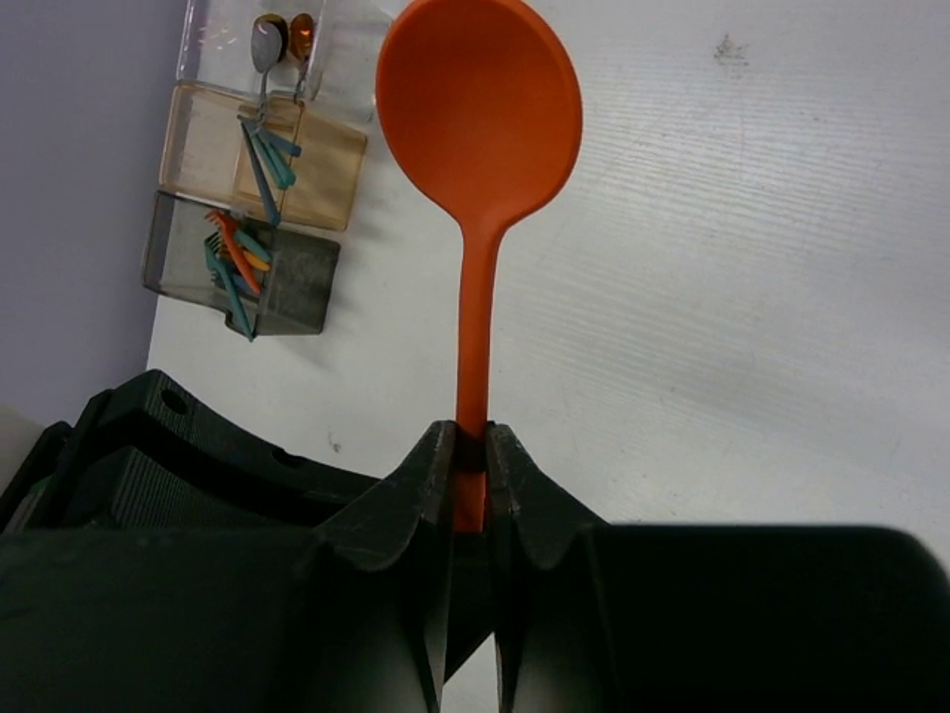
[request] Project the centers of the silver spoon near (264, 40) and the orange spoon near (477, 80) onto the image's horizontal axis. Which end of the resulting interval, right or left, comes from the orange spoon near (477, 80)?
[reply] Right
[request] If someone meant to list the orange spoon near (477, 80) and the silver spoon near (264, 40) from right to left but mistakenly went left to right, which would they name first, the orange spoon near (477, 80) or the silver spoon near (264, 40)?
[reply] The silver spoon
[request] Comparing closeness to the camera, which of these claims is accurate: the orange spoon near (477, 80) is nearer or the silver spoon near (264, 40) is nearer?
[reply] The orange spoon is nearer
